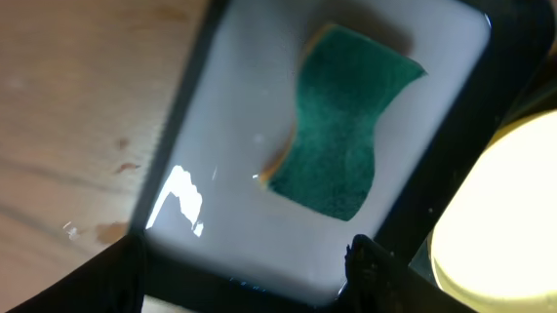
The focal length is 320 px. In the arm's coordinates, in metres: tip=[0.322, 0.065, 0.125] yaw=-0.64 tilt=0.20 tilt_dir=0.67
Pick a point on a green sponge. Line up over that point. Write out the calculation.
Green sponge: at (354, 75)
Spot straight below the gripper: (237, 135)
Error right in the picture ≈ 0.070 m
Error up in the picture ≈ 0.045 m
Picture right, in the arm's axes = (cos(yaw), sin(yaw)) = (cos(-0.64), sin(-0.64)) = (0.802, -0.597)
Picture up, in the arm's axes = (-sin(yaw), cos(yaw)) = (0.597, 0.802)
Move = error right × picture right + error up × picture up = 0.070 × (0.802, -0.597) + 0.045 × (0.597, 0.802) = (0.083, -0.006) m
Goal = tip + move = (0.322, 0.065) + (0.083, -0.006) = (0.405, 0.059) m
Distance to move = √(0.083² + (-0.006)²) = 0.083 m
Lined up already (within 0.02 m)? 0.083 ≥ 0.02, so no
